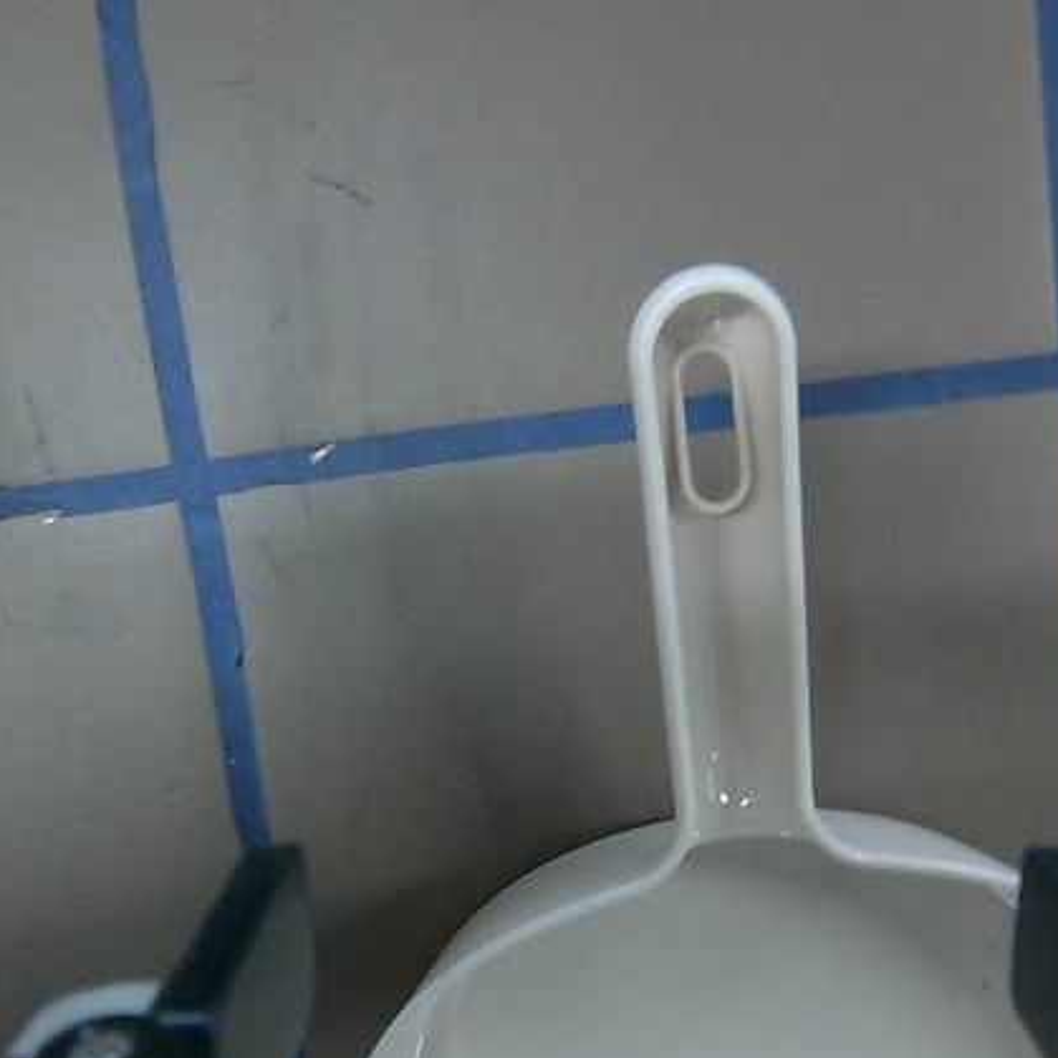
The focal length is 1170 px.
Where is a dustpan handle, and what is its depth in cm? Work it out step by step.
Location: (723, 554)
Opposite edges: (706, 266), (750, 835)
Size in the image = √((750 - 706)² + (835 - 266)²) = 571 px
Physical size ≈ 15.3 cm
Distance = focal length × physical size / size in the image = 1170 × 15.3 / 571 = 31.4 cm
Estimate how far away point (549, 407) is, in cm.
31.1
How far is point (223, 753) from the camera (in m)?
0.320
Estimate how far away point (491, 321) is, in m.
0.309
